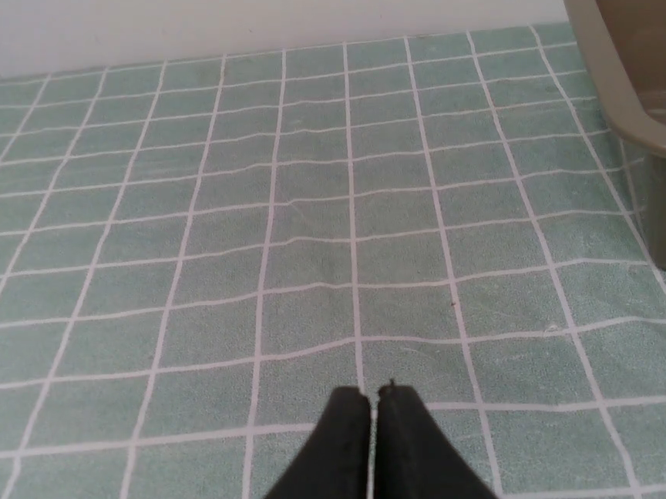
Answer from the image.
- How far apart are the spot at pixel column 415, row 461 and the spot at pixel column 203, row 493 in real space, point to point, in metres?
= 0.195
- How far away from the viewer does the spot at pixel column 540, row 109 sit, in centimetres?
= 44.3
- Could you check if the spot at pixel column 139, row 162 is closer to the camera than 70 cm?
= yes
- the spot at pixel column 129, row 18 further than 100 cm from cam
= no
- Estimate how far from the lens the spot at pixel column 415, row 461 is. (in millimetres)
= 88
